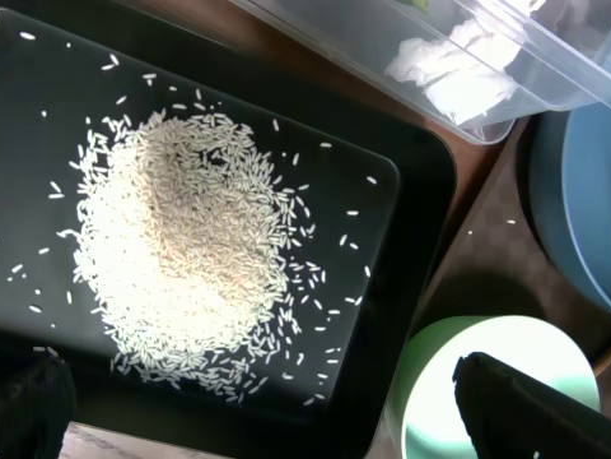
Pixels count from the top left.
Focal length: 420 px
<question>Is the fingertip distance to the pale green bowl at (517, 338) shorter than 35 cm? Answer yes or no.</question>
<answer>Yes</answer>
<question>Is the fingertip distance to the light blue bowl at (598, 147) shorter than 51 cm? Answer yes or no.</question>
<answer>Yes</answer>
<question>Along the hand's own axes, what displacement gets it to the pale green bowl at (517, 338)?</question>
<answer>14.9 cm right / 8.8 cm down / 11.6 cm forward</answer>
